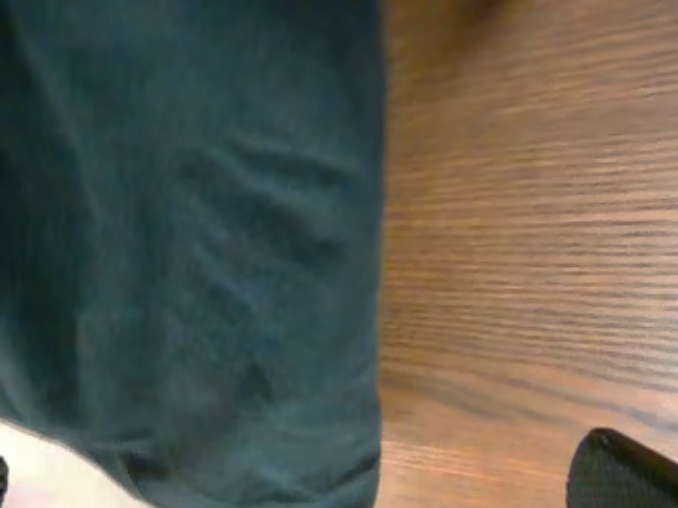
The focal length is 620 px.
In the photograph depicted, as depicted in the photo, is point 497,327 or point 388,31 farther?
point 497,327

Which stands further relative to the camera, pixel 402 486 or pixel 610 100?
pixel 402 486

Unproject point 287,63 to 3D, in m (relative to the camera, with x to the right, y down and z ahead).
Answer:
(-0.012, -0.045, 0.145)

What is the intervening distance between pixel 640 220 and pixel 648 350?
3.7cm

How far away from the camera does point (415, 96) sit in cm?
15.2

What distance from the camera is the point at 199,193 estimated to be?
170 mm

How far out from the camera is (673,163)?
0.139 metres

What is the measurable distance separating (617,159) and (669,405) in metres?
0.072

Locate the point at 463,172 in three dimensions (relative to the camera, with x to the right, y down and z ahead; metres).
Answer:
(0.031, -0.020, 0.158)

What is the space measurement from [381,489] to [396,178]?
13.0cm

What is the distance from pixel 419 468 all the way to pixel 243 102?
0.468ft

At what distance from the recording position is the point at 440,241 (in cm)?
17.0

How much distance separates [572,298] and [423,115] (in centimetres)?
6.1

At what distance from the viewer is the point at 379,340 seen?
7.80 inches

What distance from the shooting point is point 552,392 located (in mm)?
183

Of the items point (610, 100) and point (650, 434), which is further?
point (650, 434)

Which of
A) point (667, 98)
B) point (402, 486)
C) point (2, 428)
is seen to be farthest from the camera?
point (2, 428)

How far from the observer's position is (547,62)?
137 mm

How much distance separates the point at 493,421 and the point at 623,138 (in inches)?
3.83

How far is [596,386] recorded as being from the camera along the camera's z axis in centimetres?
17.6

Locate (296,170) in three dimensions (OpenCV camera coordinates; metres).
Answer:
(-0.011, -0.022, 0.160)

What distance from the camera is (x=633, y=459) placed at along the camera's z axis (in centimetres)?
8.5

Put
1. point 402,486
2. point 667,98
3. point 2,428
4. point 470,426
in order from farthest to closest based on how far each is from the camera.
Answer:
point 2,428
point 402,486
point 470,426
point 667,98
